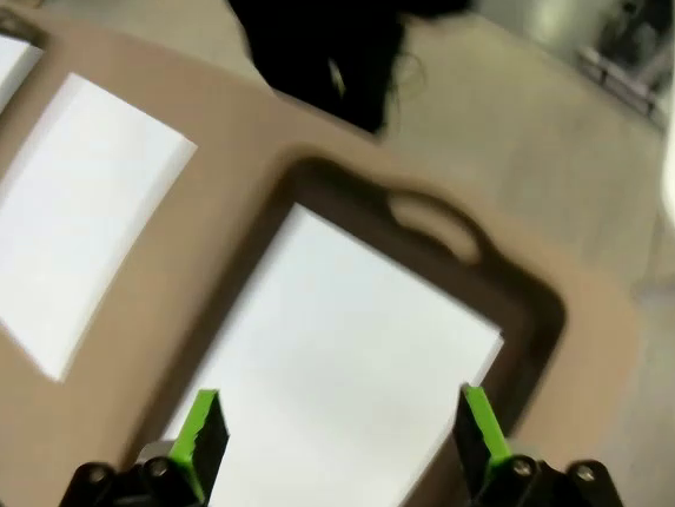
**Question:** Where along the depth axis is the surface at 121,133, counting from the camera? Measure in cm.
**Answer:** Maybe 41.4 cm.

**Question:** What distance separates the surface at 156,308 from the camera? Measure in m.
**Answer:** Roughly 0.381 m from the viewpoint.

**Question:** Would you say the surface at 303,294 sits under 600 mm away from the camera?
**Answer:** yes

